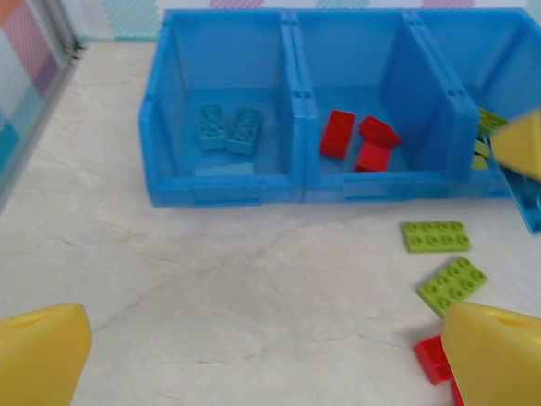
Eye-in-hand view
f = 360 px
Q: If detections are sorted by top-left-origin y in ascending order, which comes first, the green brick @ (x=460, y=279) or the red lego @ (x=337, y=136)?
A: the red lego
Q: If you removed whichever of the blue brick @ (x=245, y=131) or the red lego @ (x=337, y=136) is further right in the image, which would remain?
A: the blue brick
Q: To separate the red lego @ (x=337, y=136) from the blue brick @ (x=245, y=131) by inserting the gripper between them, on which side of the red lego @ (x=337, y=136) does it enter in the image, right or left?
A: left
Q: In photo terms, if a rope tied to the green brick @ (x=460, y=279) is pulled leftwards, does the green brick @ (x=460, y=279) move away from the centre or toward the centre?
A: toward the centre
